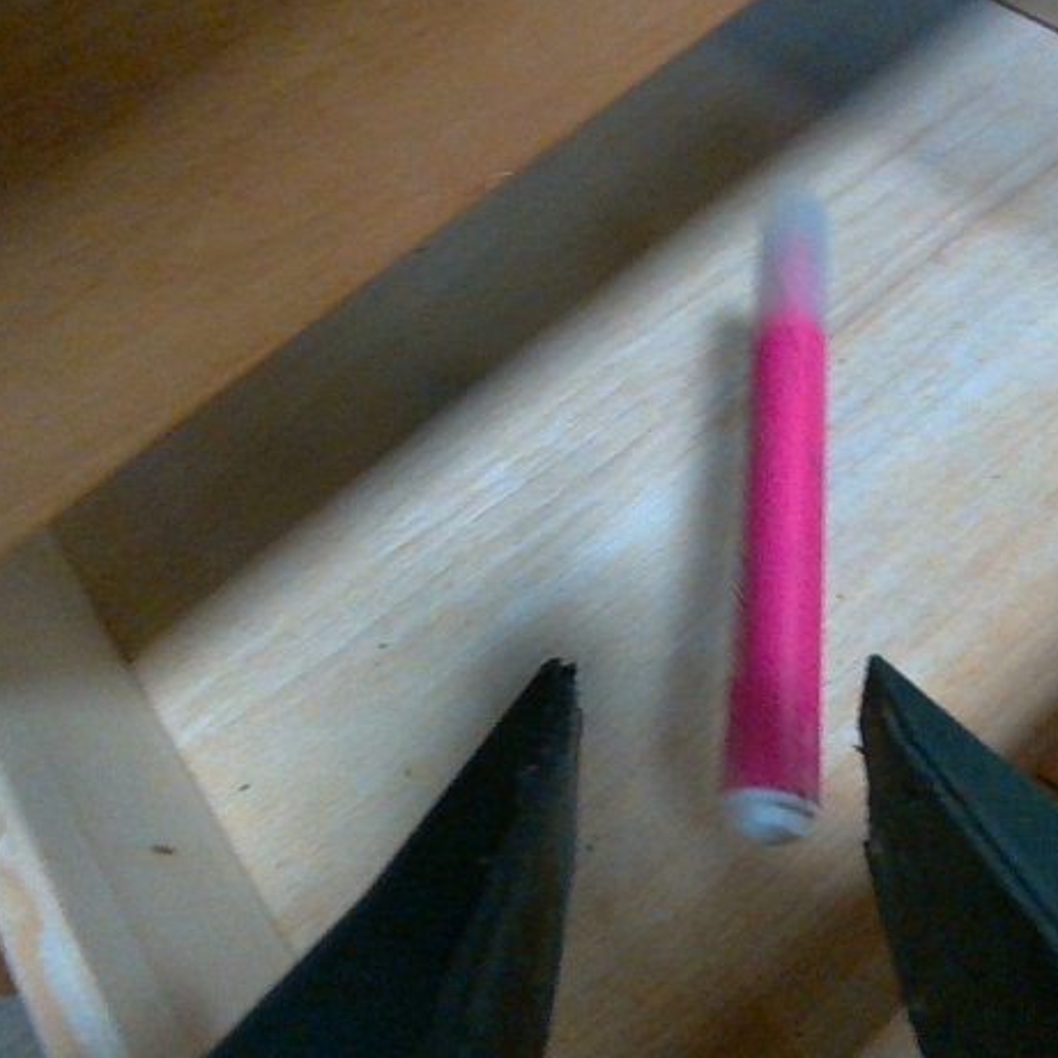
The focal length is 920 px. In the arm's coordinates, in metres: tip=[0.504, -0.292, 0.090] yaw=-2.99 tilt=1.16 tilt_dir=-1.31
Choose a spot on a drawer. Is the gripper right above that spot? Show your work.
Drawer: at (196, 707)
Going straight down, the gripper lands at: (768, 934)
Gap right in the image ~ -0.139 m
Gap up in the image ~ 0.055 m
Image right, in the arm's axes = (cos(yaw), sin(yaw)) = (cos(-2.99), sin(-2.99)) = (-0.989, -0.151)
Image up, in the arm's axes = (-sin(yaw), cos(yaw)) = (0.151, -0.989)
Move = gap right * image right + gap up * image up = -0.139 * (-0.989, -0.151) + 0.055 * (0.151, -0.989) = (0.146, -0.033) m
Goal = tip + move = (0.504, -0.292) + (0.146, -0.033) = (0.650, -0.325) m
Length of the move = sqrt(0.146**2 + (-0.033)**2) = 0.150 m
Lined up (within 0.02 m)? 0.150 >= 0.02, so no
